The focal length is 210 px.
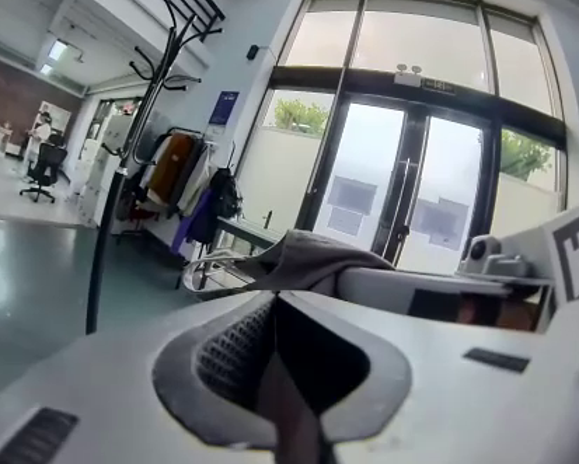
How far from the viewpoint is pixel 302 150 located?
2112 mm

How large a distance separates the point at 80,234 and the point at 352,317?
2992mm

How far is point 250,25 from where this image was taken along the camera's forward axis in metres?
1.981

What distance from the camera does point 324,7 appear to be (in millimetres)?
2012

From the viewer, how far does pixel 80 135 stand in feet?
12.113

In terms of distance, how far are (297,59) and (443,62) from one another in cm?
179.0

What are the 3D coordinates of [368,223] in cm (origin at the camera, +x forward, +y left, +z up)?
(191.5, -72.6, 6.3)

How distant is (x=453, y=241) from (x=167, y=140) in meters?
2.885

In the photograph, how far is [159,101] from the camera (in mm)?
2534

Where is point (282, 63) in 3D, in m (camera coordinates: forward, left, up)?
(2.180, 0.062, 2.170)

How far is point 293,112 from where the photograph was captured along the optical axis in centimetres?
214.3

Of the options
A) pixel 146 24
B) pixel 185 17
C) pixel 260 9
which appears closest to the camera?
pixel 146 24

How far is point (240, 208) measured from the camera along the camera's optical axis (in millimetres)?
1827

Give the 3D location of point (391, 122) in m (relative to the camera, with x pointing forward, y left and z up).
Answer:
(1.811, -1.049, 1.047)

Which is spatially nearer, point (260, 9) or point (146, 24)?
point (146, 24)

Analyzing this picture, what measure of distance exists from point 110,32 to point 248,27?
6.738 ft

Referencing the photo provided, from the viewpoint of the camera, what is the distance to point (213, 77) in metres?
2.156

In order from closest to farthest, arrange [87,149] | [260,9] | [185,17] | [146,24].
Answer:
[146,24]
[185,17]
[260,9]
[87,149]

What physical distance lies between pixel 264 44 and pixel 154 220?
8.413 ft

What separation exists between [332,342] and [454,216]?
2134 mm

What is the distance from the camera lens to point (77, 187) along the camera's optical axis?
2.948m

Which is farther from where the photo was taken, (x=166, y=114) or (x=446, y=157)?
(x=166, y=114)
